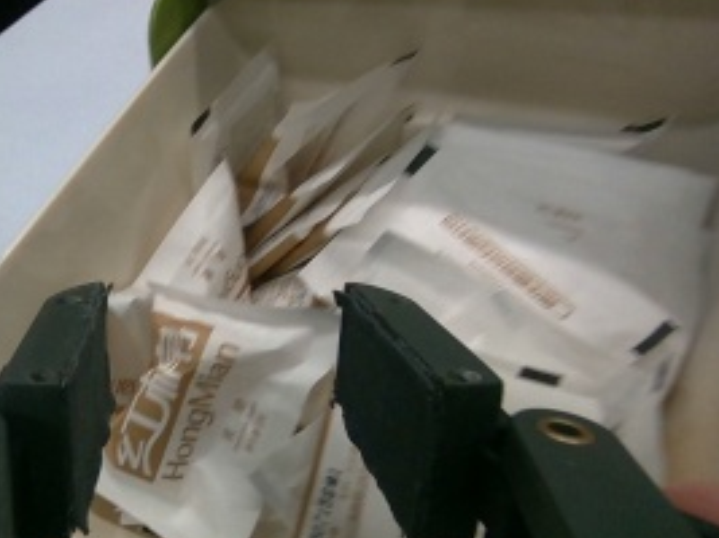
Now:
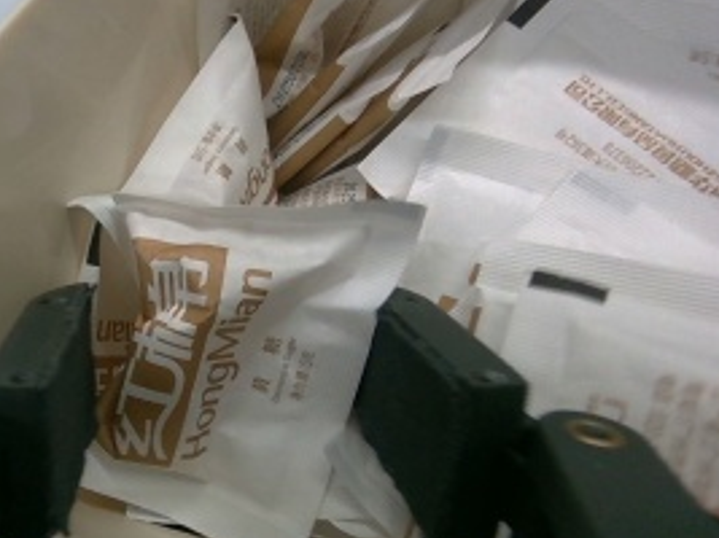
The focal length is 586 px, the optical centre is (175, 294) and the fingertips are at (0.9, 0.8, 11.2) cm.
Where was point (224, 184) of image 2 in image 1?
[207, 283]
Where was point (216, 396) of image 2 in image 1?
[194, 435]
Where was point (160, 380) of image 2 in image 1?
[153, 412]
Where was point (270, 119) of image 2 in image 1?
[249, 228]
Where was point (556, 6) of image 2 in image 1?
[434, 163]
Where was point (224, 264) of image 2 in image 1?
[208, 338]
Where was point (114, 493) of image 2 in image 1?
[115, 499]
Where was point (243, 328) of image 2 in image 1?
[217, 386]
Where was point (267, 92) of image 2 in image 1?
[246, 209]
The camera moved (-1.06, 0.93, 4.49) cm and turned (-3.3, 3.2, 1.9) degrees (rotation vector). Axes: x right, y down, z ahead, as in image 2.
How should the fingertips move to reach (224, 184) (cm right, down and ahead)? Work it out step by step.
Same point in image 1: (207, 283)
Lens distortion: small
With the camera's turn undone = (207, 283) rotated by (3.3, -3.2, -1.9) degrees = (173, 249)
Disparity in y = 249 − 184 = 65 px
Pixels from centre = 249 − 294 = -45 px
Depth = (focal length × move down − pixels from centre × move ahead) ÷ disparity = (586 × 0.93 − (-45) × 4.49) ÷ 65 = (544.98 − (-202.05)) ÷ 65 = 747.03 ÷ 65 = 11.5 cm
Right of the camera = (x − centre x) × depth ÷ focal length = (224 − 175) × 11.5 ÷ 586 = 1.0 cm
Down from the camera = (y − centre y) × depth ÷ focal length = (184 − 294) × 11.5 ÷ 586 = -2.2 cm
From the fingertips = (right, down, depth) − fingertips = (1.0, -2.2, 11.5) − (0.9, 0.8, 11.2) = (0.1, -3.0, 0.3) cm
Would closing now pinch that exact spot? no
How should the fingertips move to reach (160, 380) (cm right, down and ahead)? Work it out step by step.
Same point in image 1: (153, 412)
Lens distortion: small
With the camera's turn undone = (153, 412) rotated by (3.3, -3.2, -1.9) degrees = (124, 379)
Disparity in x = 124 − 160 = -36 px
Pixels from centre = 124 − 175 = -51 px
Depth = (focal length × move right − pixels from centre × move ahead) ÷ disparity = (586 × (-1.06) − (-51) × 4.49) ÷ (-36) = (-621.16 − (-228.99)) ÷ (-36) = -392.17 ÷ (-36) = 10.9 cm
Right of the camera = (x − centre x) × depth ÷ focal length = (160 − 175) × 10.9 ÷ 586 = -0.3 cm
Down from the camera = (y − centre y) × depth ÷ focal length = (380 − 294) × 10.9 ÷ 586 = 1.6 cm
From the fingertips = (right, down, depth) − fingertips = (-0.3, 1.6, 10.9) − (0.9, 0.8, 11.2) = (-1.2, 0.8, -0.3) cm
Would closing now pinch that exact spot? yes
